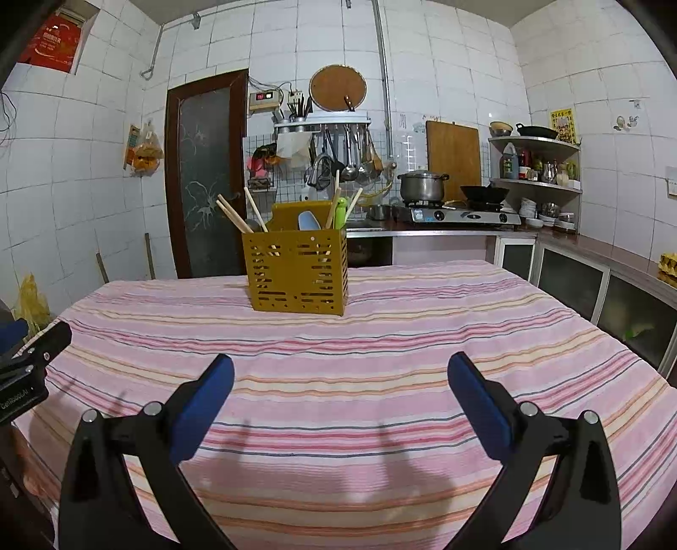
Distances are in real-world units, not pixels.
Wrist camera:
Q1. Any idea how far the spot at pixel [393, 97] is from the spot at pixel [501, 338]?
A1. 1.74 meters

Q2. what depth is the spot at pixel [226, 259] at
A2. 1.72 meters

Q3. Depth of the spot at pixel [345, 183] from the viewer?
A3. 1.53 meters

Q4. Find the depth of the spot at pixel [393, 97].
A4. 1.43 meters

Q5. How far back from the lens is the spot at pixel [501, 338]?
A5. 0.27 meters

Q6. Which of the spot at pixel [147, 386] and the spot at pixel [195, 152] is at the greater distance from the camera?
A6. the spot at pixel [195, 152]

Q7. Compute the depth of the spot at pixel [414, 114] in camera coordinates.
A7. 1.47 meters

